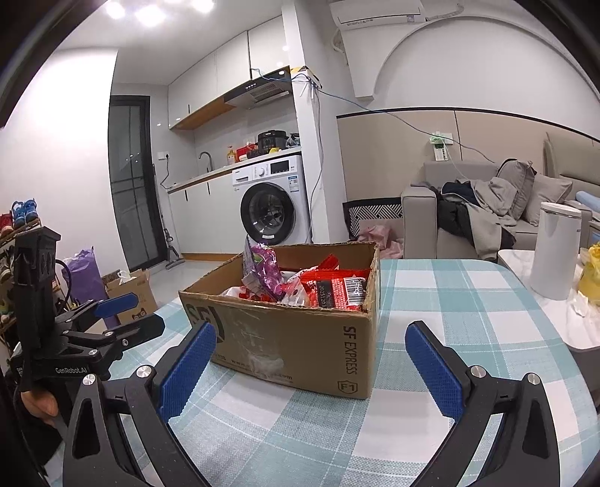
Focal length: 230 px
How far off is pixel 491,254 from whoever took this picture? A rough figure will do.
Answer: I'd say 98 cm.
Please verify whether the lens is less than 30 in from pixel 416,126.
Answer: No.
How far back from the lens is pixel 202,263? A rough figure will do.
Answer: Close to 245 cm.
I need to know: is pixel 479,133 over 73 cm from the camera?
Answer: Yes.
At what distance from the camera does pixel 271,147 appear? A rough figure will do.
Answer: Its depth is about 194 cm.
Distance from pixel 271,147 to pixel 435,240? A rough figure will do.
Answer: The distance is about 162 cm.
